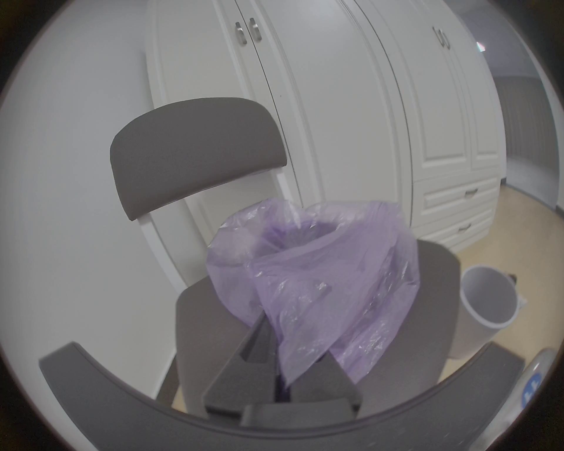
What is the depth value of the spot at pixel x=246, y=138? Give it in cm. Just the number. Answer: 30.7
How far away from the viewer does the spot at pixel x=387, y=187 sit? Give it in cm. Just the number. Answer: 43.4
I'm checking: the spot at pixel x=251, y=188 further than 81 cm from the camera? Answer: no
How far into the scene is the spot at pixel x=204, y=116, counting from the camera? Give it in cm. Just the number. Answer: 24.8
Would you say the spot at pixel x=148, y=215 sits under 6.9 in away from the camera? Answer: no
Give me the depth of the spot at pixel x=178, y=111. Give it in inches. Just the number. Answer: 8.5
